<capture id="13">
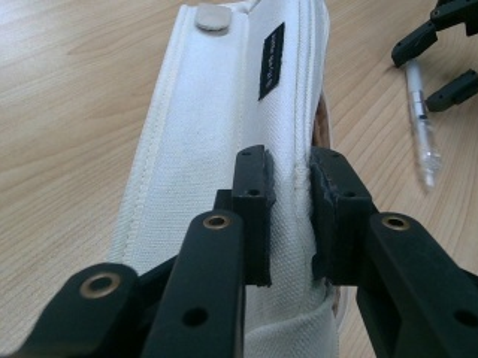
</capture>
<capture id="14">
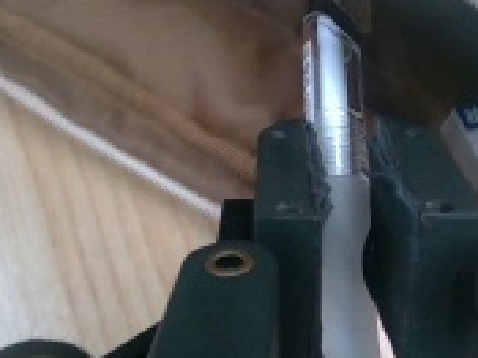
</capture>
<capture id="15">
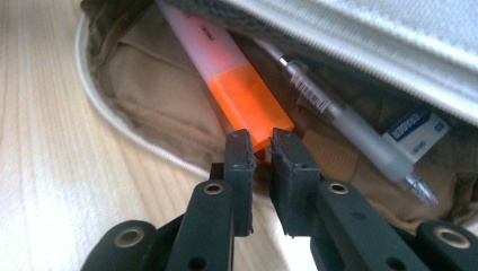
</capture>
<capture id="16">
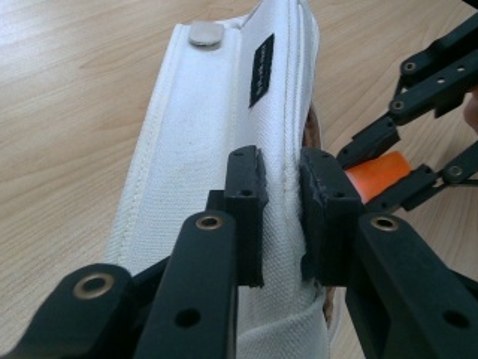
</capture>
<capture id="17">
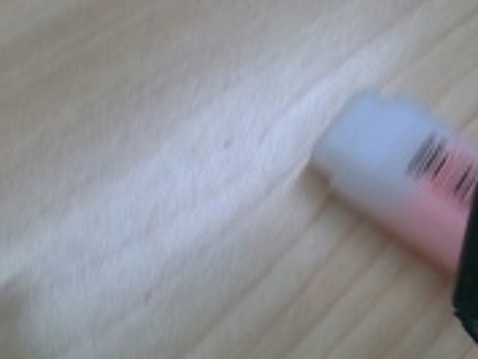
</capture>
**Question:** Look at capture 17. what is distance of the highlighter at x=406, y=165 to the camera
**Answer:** around 123 mm

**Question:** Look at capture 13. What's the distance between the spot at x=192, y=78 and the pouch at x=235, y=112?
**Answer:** around 43 mm

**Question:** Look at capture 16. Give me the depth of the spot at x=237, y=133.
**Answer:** around 172 mm

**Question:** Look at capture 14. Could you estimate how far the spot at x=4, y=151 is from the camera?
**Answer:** around 154 mm

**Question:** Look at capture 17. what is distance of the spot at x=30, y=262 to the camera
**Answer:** around 118 mm

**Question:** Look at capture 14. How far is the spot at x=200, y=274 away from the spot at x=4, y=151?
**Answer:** around 103 mm

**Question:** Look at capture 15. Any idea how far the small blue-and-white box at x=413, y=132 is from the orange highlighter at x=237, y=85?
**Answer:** around 89 mm

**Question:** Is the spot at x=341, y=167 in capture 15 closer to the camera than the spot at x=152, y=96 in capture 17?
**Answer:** yes

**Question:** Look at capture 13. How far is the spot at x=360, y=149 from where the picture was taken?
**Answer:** around 228 mm

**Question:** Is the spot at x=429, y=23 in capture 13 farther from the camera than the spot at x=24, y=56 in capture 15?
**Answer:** yes

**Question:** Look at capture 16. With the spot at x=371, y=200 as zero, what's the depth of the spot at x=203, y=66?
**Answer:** around 63 mm

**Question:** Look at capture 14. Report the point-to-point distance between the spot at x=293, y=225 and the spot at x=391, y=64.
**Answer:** around 84 mm

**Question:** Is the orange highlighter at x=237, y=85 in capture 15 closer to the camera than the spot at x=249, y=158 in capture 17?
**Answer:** yes

